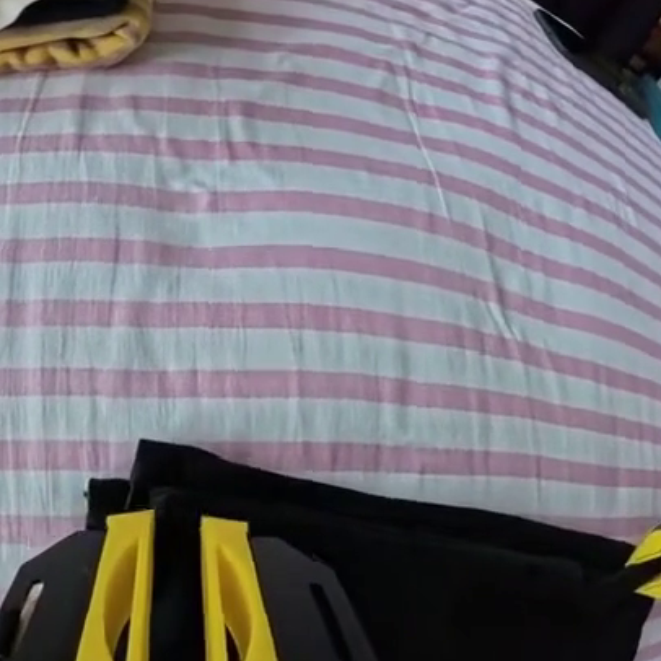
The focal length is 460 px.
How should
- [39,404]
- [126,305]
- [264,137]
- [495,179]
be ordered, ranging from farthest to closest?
[495,179], [264,137], [126,305], [39,404]

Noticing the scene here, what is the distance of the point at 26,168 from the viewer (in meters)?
0.239

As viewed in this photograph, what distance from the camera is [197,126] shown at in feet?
0.952

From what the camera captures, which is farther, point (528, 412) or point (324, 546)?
point (528, 412)

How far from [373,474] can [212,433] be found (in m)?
0.091

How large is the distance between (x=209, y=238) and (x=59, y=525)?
0.176 metres

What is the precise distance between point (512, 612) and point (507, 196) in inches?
11.59

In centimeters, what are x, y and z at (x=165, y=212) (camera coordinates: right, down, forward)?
(-8.8, -7.2, 25.9)

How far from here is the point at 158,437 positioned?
0.211 m

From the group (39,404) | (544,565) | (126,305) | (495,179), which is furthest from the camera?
(495,179)

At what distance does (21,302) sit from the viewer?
0.210 meters

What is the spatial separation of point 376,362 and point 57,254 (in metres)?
0.185

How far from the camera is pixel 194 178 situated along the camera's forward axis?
0.275m

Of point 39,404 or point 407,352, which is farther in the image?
point 407,352

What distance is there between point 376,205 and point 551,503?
0.727 ft

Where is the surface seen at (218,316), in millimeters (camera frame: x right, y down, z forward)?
(-58, -8, 246)

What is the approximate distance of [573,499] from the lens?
30.9 cm

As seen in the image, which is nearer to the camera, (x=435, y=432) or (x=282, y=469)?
(x=282, y=469)

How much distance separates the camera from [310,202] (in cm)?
29.5

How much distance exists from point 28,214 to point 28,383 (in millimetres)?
103

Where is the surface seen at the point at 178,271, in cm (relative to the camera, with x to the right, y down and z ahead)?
(-7.9, -3.5, 24.8)

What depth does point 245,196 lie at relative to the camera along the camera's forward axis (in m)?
0.281

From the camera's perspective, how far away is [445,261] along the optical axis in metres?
0.319
